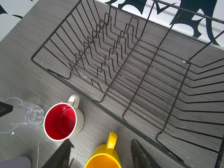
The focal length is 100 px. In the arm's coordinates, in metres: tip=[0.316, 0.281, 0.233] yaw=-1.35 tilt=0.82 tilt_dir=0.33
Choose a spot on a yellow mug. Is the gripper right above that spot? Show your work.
Yellow mug: at (104, 164)
Spot straight below the gripper: (108, 131)
Offset right in the picture ~ -0.014 m
Offset up in the picture ~ -0.081 m
Picture right, in the arm's axes = (cos(yaw), sin(yaw)) = (cos(-1.35), sin(-1.35)) = (0.219, -0.976)
Picture up, in the arm's axes = (-sin(yaw), cos(yaw)) = (0.976, 0.219)
Move = offset right * picture right + offset up * picture up = -0.014 * (0.219, -0.976) + (-0.081) * (0.976, 0.219) = (-0.082, -0.004) m
New position = tip + move = (0.316, 0.281) + (-0.082, -0.004) = (0.234, 0.277) m
Distance to move = sqrt((-0.082)**2 + (-0.004)**2) = 0.082 m
Lined up (within 0.02 m)? 0.082 >= 0.02, so no
